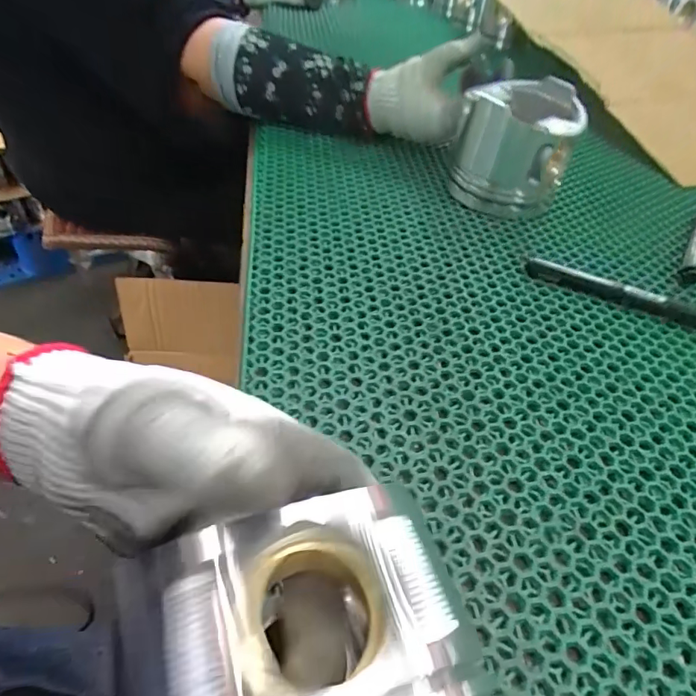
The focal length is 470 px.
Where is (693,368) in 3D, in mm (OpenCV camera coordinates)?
(250, 15, 331)

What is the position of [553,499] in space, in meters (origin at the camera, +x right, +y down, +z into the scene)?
(0.116, 0.085, 0.262)

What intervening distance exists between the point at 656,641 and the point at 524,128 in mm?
369

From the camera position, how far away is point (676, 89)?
60.5 cm

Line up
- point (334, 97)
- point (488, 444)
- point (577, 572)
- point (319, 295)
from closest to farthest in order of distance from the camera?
point (577, 572), point (488, 444), point (319, 295), point (334, 97)

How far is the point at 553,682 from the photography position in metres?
0.206

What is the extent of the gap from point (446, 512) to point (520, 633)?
6.4 centimetres

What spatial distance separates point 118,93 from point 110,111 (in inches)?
2.38

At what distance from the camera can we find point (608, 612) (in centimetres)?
22.4

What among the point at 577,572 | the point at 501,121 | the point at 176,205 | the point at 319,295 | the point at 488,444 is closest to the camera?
the point at 577,572

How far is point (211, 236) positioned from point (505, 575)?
2.774 feet

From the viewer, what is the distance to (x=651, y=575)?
23.6 centimetres

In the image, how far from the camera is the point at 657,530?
0.252m

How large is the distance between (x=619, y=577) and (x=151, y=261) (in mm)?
941

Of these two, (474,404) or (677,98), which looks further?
(677,98)

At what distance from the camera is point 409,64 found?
45.7 centimetres

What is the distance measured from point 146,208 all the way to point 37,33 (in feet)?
1.035

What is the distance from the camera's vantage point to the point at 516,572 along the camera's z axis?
0.236 metres

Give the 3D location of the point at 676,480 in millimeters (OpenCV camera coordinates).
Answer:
(195, 78, 272)

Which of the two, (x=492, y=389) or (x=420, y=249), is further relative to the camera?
(x=420, y=249)

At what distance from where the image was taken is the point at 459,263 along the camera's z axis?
0.397m

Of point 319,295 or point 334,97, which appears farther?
point 334,97

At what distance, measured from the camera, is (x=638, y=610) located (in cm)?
22.5
